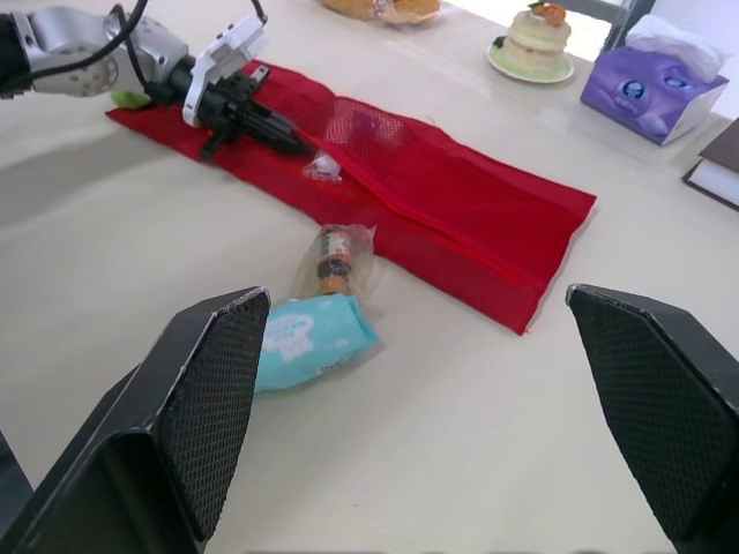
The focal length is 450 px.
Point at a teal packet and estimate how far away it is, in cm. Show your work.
Position in the image: (314, 335)
Endpoints: (291, 302), (320, 376)
Apparent span = √((320 − 291)² + (376 − 302)²) = 79 px
Real span ≈ 5.4 cm
Distance from the camera = focal length × real span ÷ apparent span = 450 × 5.4 ÷ 79 = 30.8 cm
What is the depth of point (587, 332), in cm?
9.6
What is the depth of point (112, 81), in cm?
39.9
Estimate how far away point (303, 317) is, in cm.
30.0
